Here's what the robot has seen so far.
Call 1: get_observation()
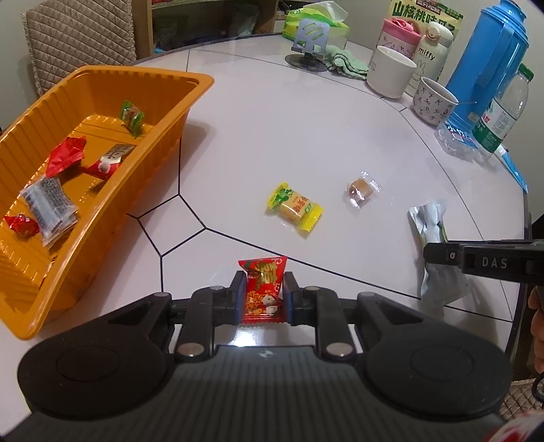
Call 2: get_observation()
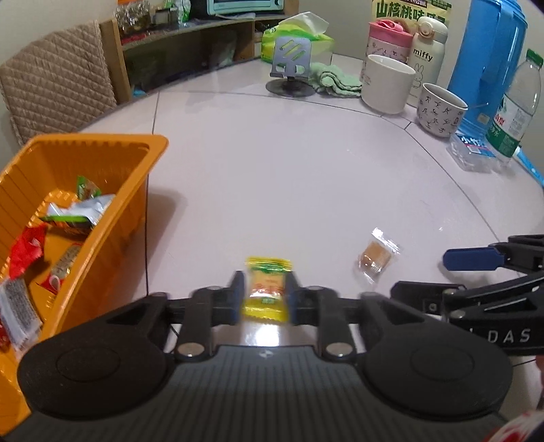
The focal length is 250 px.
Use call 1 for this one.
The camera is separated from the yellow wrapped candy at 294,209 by 0.215 metres.
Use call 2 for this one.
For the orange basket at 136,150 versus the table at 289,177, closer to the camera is the orange basket.
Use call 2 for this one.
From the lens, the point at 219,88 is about 0.404 metres away.
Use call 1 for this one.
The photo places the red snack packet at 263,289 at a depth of 0.148 metres.
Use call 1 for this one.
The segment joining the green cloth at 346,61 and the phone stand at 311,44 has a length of 0.081 metres.
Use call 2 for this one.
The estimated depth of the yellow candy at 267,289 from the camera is 0.150 metres.
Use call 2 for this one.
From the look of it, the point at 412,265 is 0.192 metres from the camera.
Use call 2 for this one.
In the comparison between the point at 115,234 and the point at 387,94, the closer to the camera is the point at 115,234.
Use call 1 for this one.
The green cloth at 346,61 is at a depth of 0.412 metres.
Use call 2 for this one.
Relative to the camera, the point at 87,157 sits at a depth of 0.199 metres.
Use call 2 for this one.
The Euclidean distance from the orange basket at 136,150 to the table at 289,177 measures 0.150 metres.
